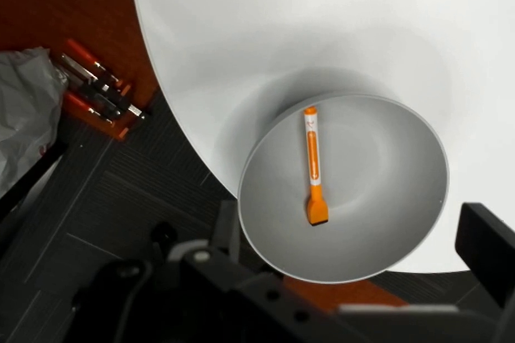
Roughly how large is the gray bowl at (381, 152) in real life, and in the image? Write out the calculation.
Real span ≈ 16.6 cm
Edges: (342, 95), (342, 282)
Apparent span = 282 − 95 = 187 px
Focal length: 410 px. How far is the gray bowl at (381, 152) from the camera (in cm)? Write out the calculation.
Distance from the camera = focal length × real span ÷ apparent span = 410 × 16.6 ÷ 187 = 36.4 cm
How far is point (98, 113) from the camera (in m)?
1.06
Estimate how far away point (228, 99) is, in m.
0.34
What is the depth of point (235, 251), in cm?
13.1
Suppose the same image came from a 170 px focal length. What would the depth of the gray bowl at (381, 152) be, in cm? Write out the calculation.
Distance from the camera = focal length × real span ÷ apparent span = 170 × 16.6 ÷ 187 = 15.1 cm
